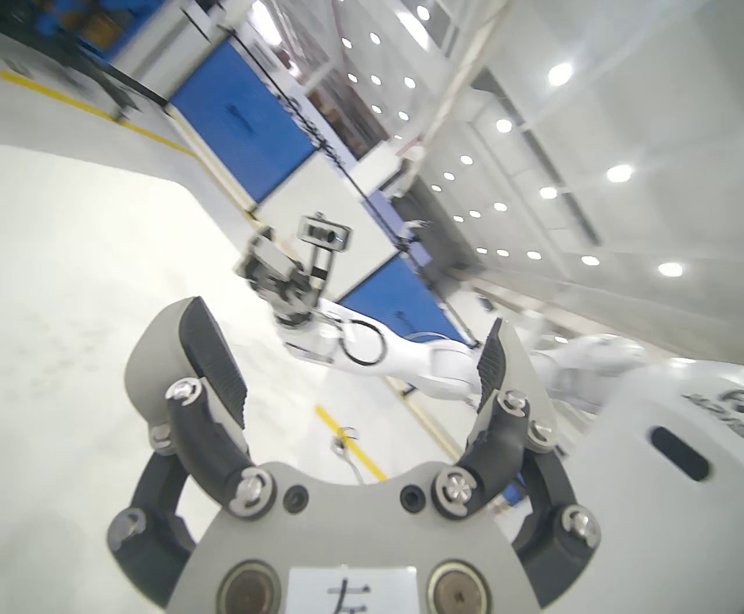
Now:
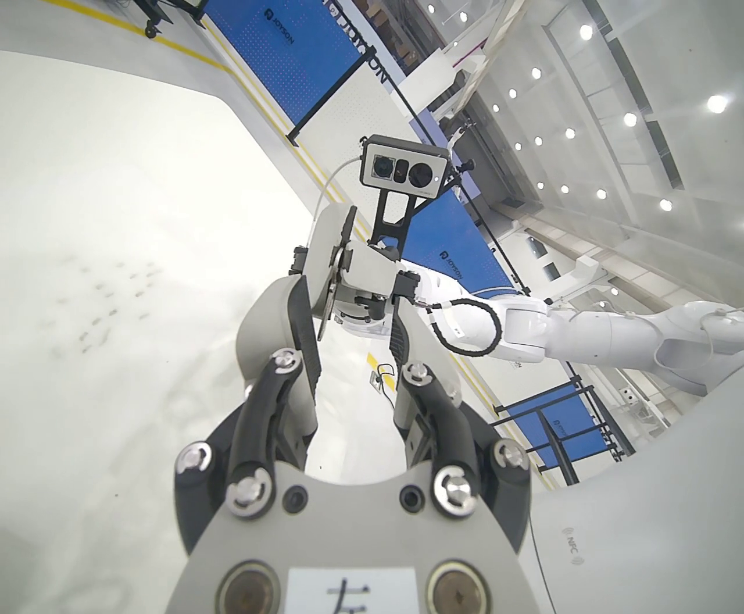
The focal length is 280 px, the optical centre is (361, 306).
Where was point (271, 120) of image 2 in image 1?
[232, 198]
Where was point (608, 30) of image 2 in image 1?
[522, 123]
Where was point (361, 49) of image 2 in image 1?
[315, 142]
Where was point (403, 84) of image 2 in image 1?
[353, 170]
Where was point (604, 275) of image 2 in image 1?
[550, 326]
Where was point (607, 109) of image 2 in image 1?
[528, 186]
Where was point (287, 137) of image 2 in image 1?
[247, 212]
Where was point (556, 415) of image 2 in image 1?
hidden
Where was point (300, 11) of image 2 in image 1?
[262, 109]
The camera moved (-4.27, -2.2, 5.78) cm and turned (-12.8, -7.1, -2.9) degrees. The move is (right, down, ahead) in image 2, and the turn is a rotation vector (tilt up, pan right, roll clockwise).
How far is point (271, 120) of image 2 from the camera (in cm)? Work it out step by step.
In image 1: (232, 198)
Lens distortion: small
Without the rotation = (232, 198) rotated by (12.8, 7.1, 2.9) degrees = (267, 119)
Disparity in x = 267 - 271 = -4 px, too small to triangulate
Depth by eye ≈ 258.6 cm
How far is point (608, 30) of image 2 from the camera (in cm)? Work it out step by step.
In image 1: (522, 123)
Lens distortion: too large to triangulate
Depth by eye ≈ 312.3 cm
